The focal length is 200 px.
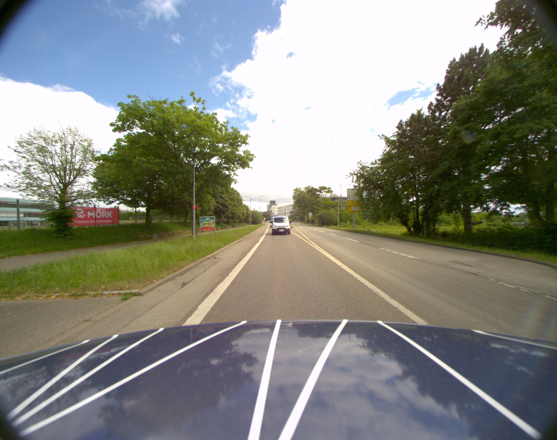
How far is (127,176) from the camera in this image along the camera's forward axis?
13.5 meters

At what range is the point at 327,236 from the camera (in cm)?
1883

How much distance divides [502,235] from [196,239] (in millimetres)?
21401

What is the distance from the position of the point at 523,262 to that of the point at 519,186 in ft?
22.3

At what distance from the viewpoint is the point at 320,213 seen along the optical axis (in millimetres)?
46586

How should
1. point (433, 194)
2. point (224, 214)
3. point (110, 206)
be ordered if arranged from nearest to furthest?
point (433, 194) → point (110, 206) → point (224, 214)

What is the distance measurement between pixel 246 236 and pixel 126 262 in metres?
13.4

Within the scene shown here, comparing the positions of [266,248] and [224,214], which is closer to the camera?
[266,248]

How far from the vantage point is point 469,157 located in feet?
42.0

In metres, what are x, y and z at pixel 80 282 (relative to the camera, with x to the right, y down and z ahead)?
(-5.03, 1.52, 4.94)

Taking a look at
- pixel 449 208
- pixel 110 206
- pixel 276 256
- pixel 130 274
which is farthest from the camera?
pixel 110 206

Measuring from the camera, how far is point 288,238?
16.8m

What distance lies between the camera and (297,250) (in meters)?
10.3

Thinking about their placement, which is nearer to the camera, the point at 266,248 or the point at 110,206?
the point at 266,248

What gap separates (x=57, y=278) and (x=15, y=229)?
38.9ft

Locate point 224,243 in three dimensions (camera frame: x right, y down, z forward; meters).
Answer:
(-3.71, 1.42, 13.06)

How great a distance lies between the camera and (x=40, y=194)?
1122 cm

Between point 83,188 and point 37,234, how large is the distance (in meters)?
3.98

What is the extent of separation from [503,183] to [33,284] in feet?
64.2

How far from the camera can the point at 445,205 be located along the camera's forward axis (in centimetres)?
1425

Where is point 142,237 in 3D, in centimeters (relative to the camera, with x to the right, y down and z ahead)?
(-1294, 146, 1846)

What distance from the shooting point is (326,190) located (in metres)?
57.7

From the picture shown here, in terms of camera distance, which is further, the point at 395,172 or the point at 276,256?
the point at 395,172
